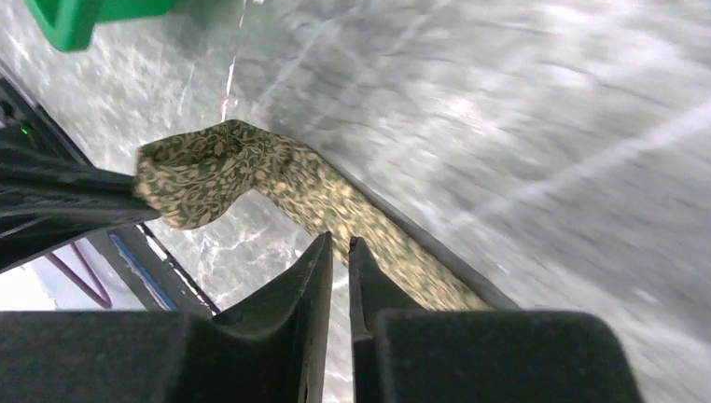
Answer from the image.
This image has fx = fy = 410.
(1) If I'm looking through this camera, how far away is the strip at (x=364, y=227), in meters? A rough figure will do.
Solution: 0.20 meters
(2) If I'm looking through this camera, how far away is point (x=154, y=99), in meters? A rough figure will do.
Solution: 0.28 meters
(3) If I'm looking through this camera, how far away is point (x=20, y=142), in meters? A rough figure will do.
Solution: 0.43 meters
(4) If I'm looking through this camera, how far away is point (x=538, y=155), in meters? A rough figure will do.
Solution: 0.14 meters
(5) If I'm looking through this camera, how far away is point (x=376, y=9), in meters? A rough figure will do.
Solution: 0.16 meters
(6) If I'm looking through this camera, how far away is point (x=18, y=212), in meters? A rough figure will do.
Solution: 0.13 meters
